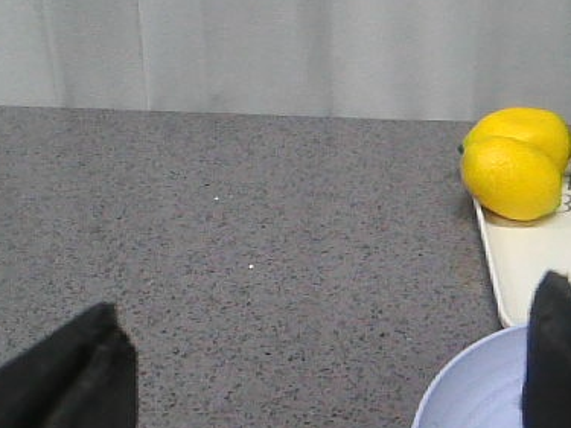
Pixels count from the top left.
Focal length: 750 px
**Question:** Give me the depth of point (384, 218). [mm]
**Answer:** I'd estimate 551 millimetres.

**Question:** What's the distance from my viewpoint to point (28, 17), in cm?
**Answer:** Its depth is about 71.1 centimetres.

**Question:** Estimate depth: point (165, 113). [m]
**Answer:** About 0.737 metres from the camera.

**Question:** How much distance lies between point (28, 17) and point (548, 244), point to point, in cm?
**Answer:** About 50.5 centimetres apart.

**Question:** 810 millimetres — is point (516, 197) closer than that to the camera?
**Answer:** Yes

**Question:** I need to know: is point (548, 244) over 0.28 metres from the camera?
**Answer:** Yes

